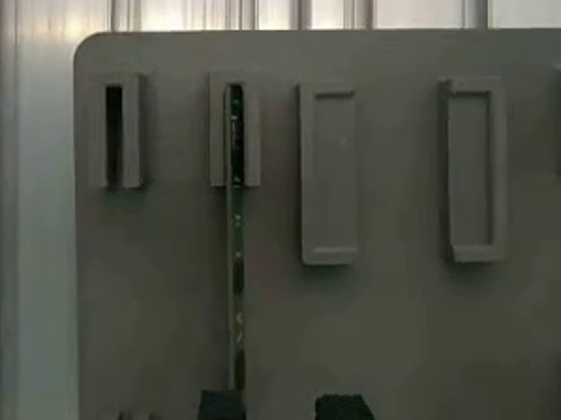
Estimate how far from the lens the grey fixture plate at (419, 310) is.
[A] 115 millimeters
[B] 252 millimeters
B
Depth reading at pixel (241, 53)?
[A] 511 millimeters
[B] 2342 millimeters
[C] 239 millimeters
[D] 1094 millimeters
C
How far is pixel (318, 250) from where the picture was taken?
[A] 237 millimeters
[B] 127 millimeters
[C] 444 millimeters
[D] 68 millimeters
A
Please tell me the depth of pixel (468, 38) as seen from the camera.
[A] 485 millimeters
[B] 245 millimeters
B
What's the z-distance of pixel (316, 89) from the camera?
[A] 460 millimeters
[B] 232 millimeters
B
